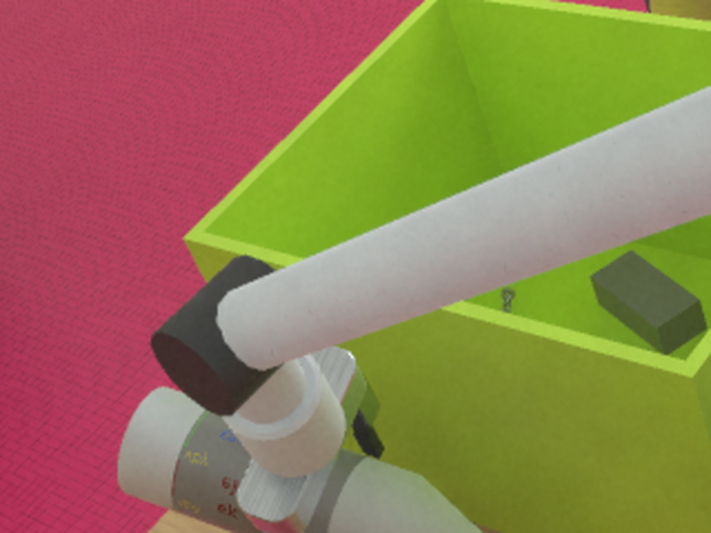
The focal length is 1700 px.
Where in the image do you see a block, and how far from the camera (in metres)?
(649, 303), 1.237 metres

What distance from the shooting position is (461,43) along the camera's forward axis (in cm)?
131.3

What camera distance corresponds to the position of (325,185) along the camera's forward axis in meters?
1.24

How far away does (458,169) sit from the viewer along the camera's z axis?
134.5 centimetres

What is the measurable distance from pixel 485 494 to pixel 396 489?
0.311 ft

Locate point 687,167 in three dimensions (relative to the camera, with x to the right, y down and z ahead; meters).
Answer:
(0.111, -0.033, 0.569)

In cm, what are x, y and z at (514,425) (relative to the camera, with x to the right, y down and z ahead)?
(9.8, 9.8, 104.8)

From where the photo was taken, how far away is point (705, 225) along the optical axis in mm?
1273

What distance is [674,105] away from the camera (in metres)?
0.58

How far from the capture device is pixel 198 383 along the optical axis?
0.82m

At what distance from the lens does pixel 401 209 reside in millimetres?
1302

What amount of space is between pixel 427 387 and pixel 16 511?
1.38 m

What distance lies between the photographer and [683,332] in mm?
1229
